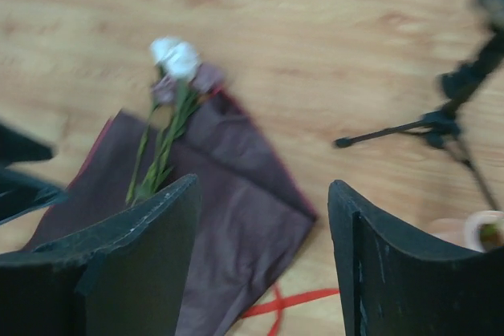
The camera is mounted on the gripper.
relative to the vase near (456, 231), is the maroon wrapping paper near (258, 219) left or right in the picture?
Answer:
Left
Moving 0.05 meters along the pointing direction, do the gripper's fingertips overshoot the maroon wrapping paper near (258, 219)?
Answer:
No
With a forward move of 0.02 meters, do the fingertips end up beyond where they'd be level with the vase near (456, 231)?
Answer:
No
